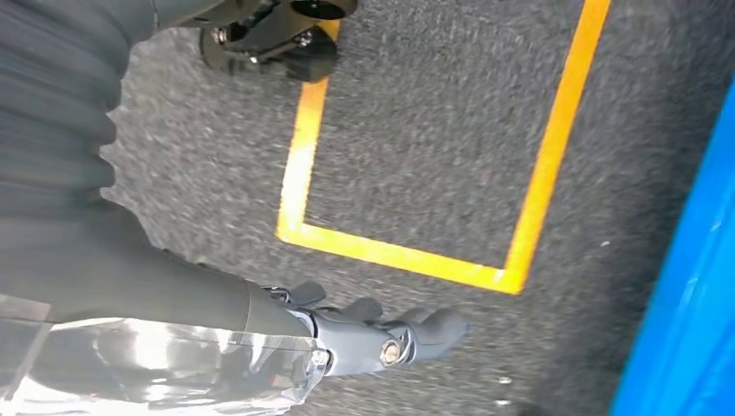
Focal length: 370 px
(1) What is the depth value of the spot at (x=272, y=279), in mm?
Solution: 899
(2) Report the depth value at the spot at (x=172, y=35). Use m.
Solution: 0.810
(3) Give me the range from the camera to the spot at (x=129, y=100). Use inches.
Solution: 32.2
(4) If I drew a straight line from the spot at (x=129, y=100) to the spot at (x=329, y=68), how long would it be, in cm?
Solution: 44.9
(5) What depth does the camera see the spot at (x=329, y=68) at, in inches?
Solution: 32.4
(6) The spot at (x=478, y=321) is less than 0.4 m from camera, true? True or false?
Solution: false
